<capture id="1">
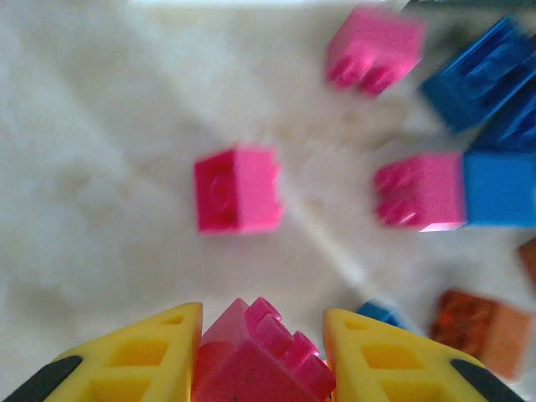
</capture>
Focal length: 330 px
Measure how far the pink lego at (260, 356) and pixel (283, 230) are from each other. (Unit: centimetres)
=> approximately 9.0 centimeters
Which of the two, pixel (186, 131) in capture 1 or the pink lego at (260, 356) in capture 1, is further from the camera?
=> pixel (186, 131) in capture 1
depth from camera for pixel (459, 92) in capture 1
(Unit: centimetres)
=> approximately 15.6 centimeters
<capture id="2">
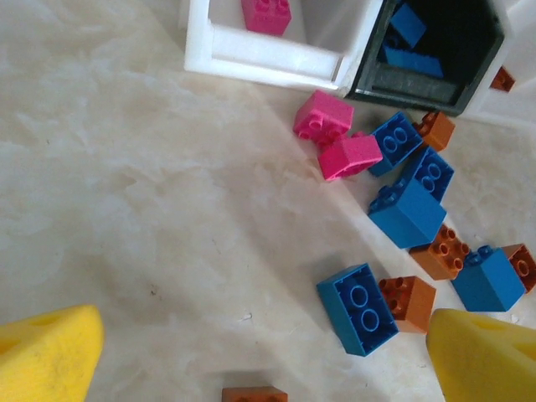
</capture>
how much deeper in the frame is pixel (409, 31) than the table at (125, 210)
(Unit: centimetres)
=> approximately 9.6 centimeters
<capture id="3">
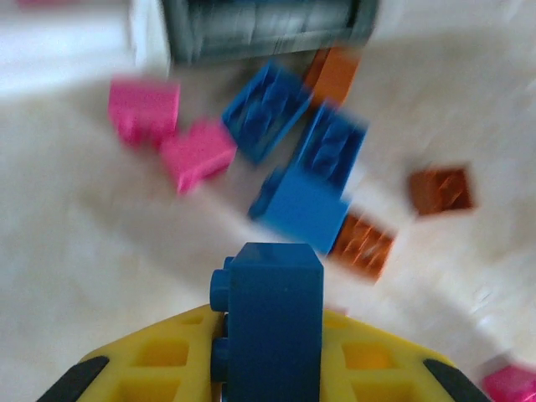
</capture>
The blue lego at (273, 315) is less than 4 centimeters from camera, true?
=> no
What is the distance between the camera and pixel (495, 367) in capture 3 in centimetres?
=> approximately 21.4 centimeters
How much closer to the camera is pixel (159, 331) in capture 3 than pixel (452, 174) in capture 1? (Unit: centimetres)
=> 6.6 centimeters
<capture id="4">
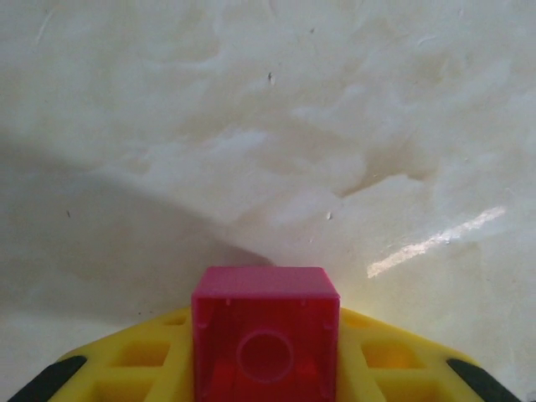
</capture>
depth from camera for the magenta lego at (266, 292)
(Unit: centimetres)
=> approximately 7.0 centimeters
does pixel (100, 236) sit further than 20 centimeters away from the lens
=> no
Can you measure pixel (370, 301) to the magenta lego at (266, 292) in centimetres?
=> approximately 4.2 centimeters
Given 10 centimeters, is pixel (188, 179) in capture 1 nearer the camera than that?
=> no
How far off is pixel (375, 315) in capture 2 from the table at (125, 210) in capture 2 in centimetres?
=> approximately 16.5 centimeters
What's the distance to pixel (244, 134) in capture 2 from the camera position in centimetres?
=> approximately 23.6 centimeters
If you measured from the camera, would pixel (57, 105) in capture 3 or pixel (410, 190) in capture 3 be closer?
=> pixel (57, 105) in capture 3
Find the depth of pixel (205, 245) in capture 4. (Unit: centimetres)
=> approximately 9.5 centimeters
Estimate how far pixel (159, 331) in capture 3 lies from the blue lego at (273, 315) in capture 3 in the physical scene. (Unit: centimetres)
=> approximately 2.8 centimeters
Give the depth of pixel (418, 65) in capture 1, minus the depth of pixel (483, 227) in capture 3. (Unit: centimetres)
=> -5.4 centimeters
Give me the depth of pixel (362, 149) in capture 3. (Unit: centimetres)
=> approximately 21.8 centimeters
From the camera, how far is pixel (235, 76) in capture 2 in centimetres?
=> approximately 21.5 centimeters
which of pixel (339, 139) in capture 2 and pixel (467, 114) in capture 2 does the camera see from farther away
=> pixel (467, 114) in capture 2
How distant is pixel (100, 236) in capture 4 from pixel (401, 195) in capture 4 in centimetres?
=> approximately 8.7 centimeters
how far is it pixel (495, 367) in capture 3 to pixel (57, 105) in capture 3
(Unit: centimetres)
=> approximately 31.1 centimeters
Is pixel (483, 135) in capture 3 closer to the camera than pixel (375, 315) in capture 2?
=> no
